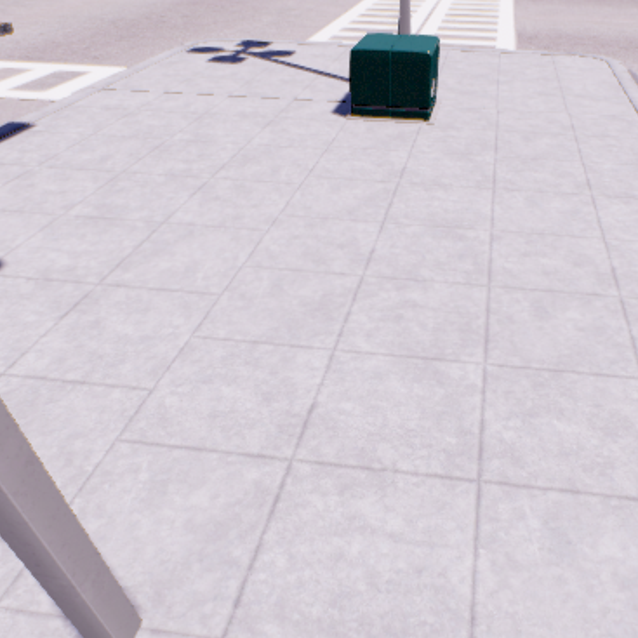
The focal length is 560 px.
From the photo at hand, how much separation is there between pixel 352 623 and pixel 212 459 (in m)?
1.52

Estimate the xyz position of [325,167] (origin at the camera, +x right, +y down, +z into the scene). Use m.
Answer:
(0.17, -2.02, 8.27)

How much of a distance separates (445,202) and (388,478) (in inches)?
178

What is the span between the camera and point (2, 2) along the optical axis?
2461 centimetres

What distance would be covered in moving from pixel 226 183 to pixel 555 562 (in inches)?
256

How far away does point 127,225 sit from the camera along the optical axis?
7.04 meters

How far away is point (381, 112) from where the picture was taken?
9971 millimetres

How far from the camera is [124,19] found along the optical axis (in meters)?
21.0

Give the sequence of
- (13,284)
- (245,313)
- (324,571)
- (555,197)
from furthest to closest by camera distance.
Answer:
(555,197) > (13,284) > (245,313) > (324,571)

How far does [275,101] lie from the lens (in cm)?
1128

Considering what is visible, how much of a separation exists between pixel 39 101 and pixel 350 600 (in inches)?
501

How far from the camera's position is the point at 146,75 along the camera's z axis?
13.2 metres

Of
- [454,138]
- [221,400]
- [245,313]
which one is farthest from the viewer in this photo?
[454,138]

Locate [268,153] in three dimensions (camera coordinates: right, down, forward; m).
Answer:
(-0.65, -2.33, 8.89)

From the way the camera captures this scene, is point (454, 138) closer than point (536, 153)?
No

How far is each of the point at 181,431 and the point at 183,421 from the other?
108mm

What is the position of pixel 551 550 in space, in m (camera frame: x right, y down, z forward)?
(1.34, 1.33, 2.89)

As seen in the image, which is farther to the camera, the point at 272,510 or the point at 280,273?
the point at 280,273

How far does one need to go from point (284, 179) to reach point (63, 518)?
631 centimetres

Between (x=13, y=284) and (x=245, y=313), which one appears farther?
(x=13, y=284)

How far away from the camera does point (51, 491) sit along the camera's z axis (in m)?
2.22

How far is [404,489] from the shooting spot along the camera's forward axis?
338 centimetres

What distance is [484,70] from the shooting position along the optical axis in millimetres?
12909
